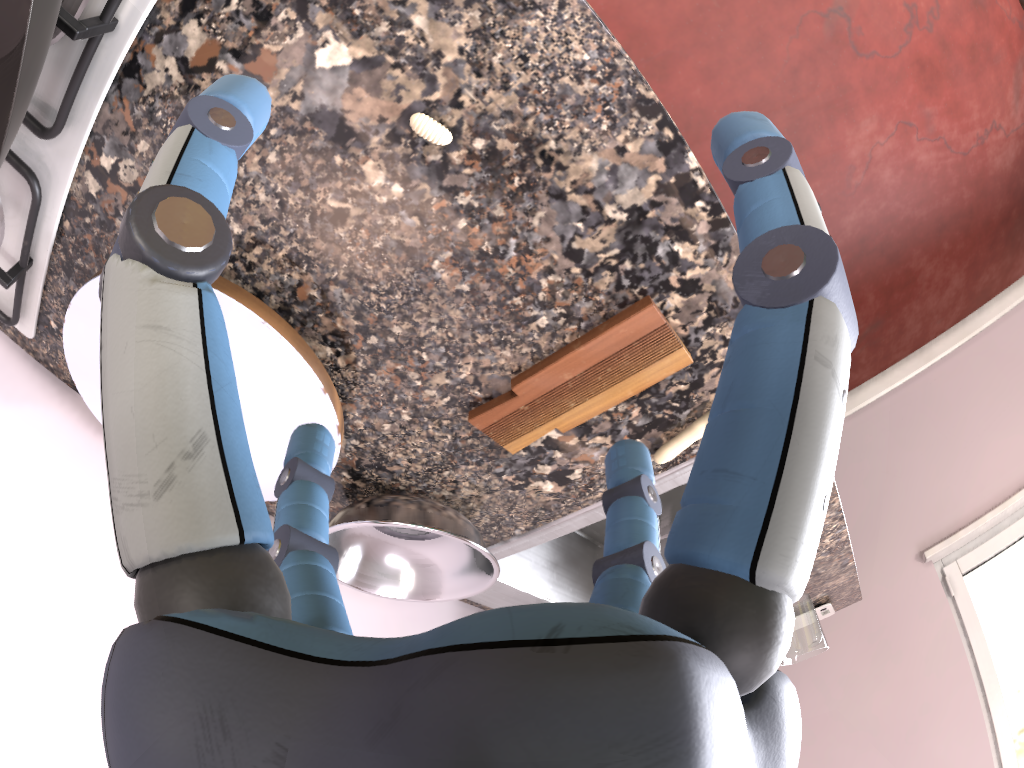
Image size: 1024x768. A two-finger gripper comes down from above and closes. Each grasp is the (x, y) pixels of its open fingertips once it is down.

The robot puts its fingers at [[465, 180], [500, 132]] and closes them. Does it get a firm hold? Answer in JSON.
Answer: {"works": false, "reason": "misses"}

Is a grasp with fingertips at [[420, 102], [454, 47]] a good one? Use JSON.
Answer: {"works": false, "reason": "misses"}

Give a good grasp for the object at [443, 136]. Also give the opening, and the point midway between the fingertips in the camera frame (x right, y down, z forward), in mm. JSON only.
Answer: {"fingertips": [[416, 149], [447, 105]], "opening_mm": 34, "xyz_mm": [-48, -153, 257]}

